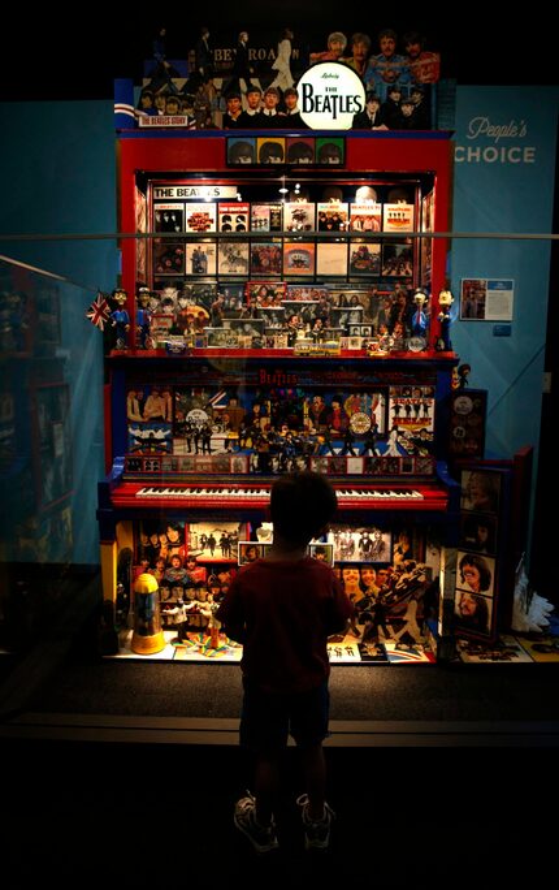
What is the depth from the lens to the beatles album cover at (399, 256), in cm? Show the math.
Edge pixels: (398, 241), (398, 277)
True size across the view ≈ 20.9 cm
Apparent size = 277 - 241 = 36 px
Focal length ≈ 650 px
Depth = focal length · true size / apparent size = 650 · 20.9 / 36 = 377.4 cm
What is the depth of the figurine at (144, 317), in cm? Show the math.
Edge pixels: (143, 286), (143, 348)
True size across the view ≈ 33.9 cm
Apparent size = 348 - 286 = 62 px
Depth = focal length · true size / apparent size = 650 · 33.9 / 62 = 355.4 cm
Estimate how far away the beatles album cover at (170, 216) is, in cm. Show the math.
Edge pixels: (153, 218), (183, 218)
True size across the view ≈ 17.3 cm
Apparent size = 183 - 153 = 30 px
Depth = focal length · true size / apparent size = 650 · 17.3 / 30 = 374.8 cm
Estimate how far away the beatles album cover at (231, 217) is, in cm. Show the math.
Edge pixels: (217, 217), (250, 217)
True size across the view ≈ 18.7 cm
Apparent size = 250 - 217 = 33 px
Depth = focal length · true size / apparent size = 650 · 18.7 / 33 = 368.3 cm
